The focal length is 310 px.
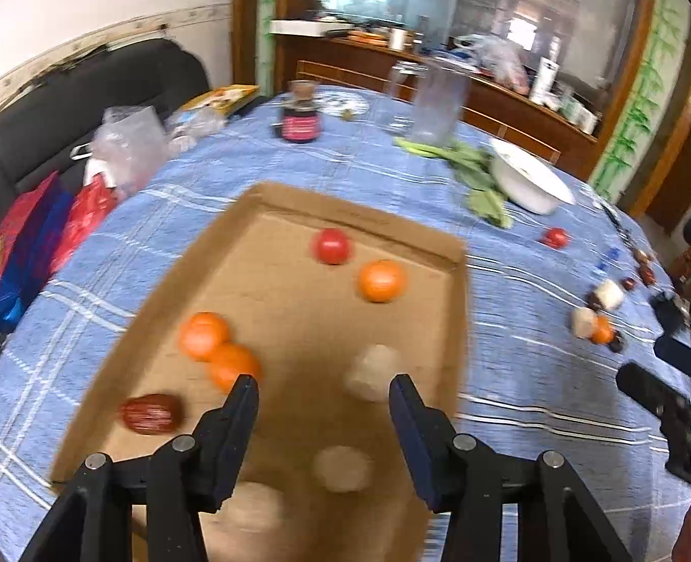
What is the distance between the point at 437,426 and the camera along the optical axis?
0.080m

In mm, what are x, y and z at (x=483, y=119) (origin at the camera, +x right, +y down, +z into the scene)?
(443, -513, 832)

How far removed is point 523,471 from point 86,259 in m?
0.344

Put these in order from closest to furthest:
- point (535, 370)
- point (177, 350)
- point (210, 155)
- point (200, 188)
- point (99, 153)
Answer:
point (177, 350), point (535, 370), point (200, 188), point (210, 155), point (99, 153)

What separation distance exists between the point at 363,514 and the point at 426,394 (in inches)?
3.69

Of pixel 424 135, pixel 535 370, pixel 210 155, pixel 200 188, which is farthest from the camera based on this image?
pixel 424 135

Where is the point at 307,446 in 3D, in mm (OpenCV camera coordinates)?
(-22, 100, 171)

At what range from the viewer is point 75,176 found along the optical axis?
64.2cm

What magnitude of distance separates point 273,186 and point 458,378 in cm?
22.4

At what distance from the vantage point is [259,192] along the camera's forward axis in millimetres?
282

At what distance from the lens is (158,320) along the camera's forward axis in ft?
0.628

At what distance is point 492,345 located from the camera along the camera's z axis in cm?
24.1

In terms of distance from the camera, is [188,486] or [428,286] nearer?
[188,486]

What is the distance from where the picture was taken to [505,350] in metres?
0.239

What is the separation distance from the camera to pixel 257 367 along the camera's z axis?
181 millimetres

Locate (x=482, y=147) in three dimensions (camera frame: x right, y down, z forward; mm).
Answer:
(254, -246, 502)

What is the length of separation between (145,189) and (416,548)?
1.334 feet

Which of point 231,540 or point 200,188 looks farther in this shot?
point 200,188

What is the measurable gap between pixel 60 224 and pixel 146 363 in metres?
0.584

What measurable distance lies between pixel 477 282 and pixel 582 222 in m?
0.343

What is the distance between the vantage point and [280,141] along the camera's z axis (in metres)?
0.405

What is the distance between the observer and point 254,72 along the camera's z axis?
123.6 cm

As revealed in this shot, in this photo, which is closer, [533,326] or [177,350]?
[177,350]
